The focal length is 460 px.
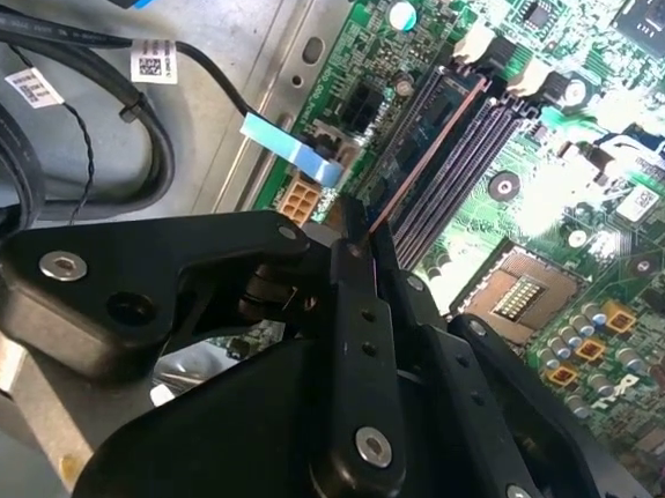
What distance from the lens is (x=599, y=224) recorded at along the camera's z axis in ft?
0.596

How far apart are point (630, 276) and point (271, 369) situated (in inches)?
7.12

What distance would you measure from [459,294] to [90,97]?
16.5cm

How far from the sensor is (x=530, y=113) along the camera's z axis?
0.145 metres

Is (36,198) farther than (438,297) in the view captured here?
No

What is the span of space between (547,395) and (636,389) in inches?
6.78

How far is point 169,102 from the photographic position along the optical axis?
0.169m

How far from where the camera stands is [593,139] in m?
0.162

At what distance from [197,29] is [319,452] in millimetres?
149

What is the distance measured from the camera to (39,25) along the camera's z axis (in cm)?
13.1

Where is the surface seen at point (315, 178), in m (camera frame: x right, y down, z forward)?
(-0.006, -0.023, 0.148)

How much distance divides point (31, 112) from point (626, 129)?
219 millimetres

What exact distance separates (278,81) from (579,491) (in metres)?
0.147

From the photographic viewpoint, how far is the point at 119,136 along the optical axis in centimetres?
17.6

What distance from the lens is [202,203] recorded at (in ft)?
0.622

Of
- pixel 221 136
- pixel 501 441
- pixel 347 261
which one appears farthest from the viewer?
pixel 221 136

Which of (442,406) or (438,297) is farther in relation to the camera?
(438,297)

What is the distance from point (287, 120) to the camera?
0.169 meters

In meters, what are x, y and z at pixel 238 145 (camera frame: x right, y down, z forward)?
(-0.036, -0.040, 0.177)

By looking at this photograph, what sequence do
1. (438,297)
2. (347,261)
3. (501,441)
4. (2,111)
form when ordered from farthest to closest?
(438,297) → (2,111) → (347,261) → (501,441)

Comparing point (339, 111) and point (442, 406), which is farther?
point (339, 111)

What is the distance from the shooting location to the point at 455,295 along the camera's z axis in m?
0.198

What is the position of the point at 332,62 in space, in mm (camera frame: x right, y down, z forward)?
(0, -62, 150)
